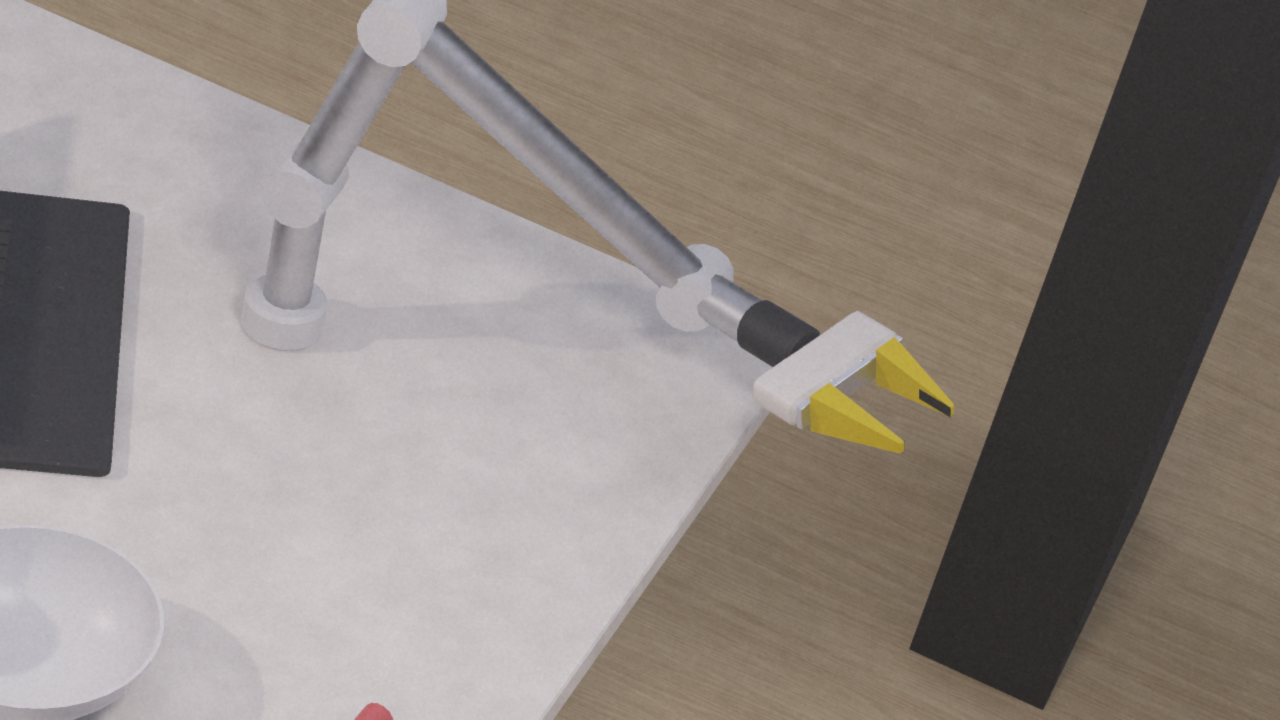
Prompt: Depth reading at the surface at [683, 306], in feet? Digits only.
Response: 8

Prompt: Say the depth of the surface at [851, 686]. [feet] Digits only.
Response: 11

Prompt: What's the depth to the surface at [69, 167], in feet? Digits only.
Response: 8

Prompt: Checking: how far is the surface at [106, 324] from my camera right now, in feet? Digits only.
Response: 8

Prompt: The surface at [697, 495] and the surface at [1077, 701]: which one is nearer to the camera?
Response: surface at [697, 495]

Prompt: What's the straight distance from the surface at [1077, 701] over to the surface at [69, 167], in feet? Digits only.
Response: 4

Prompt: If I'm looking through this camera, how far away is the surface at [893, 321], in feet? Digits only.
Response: 12

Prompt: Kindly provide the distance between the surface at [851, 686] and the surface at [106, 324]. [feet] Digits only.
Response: 4

